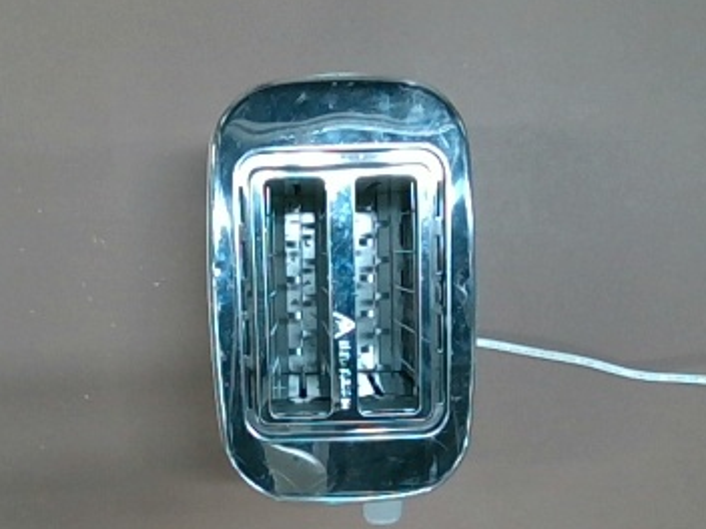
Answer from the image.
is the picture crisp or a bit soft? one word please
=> soft
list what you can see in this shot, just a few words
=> a shiny two-slot toaster, a pale cord, a brownish surface
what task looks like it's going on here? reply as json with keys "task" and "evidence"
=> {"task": "unclear, nothing seems to be in progress", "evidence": "no hand, gripper or moving item is in view"}
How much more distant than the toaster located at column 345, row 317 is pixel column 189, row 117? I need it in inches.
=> 6.1 inches.
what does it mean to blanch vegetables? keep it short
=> boil briefly, then chill in ice water
